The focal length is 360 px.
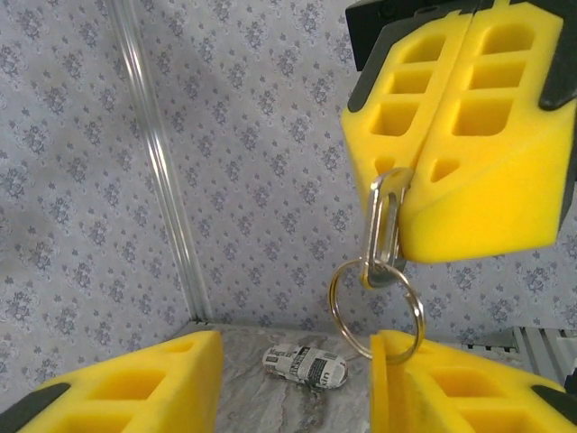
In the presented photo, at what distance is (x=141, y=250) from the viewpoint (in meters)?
0.81

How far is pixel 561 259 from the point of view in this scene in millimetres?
599

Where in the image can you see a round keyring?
[374,306]

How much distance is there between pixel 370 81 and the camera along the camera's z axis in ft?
0.31

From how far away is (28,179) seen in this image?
0.60m

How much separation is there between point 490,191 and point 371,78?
0.05m

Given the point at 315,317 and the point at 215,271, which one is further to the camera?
the point at 215,271

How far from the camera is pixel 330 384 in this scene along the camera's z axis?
0.58m

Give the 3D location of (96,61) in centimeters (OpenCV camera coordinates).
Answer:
(-40.6, -32.1, 72.4)

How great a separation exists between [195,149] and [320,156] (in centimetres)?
30.4

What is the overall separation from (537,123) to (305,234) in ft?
2.35

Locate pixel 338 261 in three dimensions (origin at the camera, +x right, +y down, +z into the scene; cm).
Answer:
(9.9, 9.5, 76.7)

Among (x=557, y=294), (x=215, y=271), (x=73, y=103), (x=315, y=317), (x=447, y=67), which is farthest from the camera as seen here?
(x=215, y=271)

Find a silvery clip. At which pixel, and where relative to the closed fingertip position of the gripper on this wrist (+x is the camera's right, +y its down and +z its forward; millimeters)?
[388,221], offset (17, -34, -24)

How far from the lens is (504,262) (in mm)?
635

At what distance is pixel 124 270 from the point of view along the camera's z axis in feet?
2.51

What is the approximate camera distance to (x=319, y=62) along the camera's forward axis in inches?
25.99

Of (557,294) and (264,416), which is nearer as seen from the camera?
(264,416)

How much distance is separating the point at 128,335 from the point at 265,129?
0.53m
